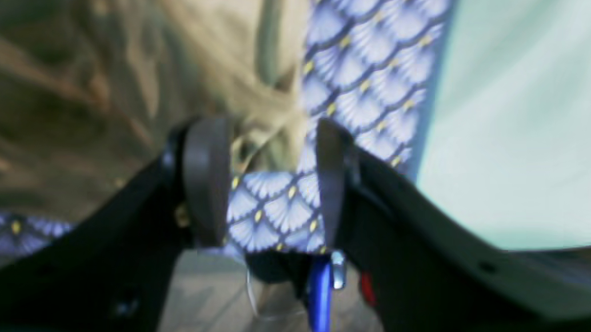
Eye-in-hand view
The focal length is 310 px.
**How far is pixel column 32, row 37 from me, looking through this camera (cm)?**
about 13.7 centimeters

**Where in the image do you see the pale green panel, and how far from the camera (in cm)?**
column 533, row 97, 25.1 centimeters

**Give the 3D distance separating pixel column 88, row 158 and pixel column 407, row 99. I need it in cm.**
about 19.6 centimeters

